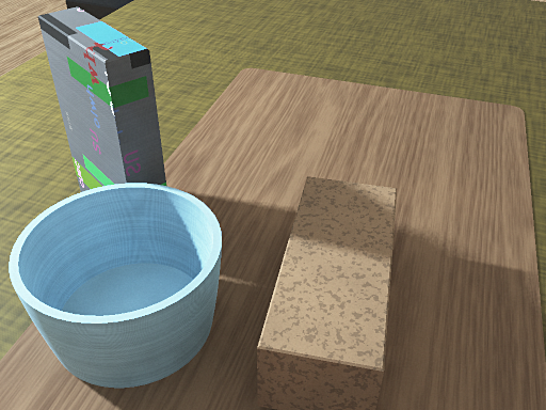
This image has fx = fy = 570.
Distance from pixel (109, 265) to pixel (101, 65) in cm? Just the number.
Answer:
10.7
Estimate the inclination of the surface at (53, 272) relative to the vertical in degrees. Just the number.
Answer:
8
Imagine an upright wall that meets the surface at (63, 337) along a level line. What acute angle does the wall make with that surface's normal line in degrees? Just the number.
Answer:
84
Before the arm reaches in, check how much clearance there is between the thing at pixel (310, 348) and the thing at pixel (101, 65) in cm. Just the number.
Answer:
7.5
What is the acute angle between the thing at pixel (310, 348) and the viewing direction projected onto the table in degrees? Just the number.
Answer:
12
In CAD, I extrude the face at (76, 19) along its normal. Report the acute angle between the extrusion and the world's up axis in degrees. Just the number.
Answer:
0
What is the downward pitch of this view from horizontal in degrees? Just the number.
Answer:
38
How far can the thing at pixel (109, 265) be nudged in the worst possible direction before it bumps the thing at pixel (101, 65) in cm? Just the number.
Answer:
0.4
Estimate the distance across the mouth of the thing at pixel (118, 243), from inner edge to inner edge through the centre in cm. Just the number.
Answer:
8.4
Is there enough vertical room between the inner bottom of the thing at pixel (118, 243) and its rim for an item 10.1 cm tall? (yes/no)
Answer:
No.
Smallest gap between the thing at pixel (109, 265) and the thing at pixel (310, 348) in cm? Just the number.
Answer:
2.6
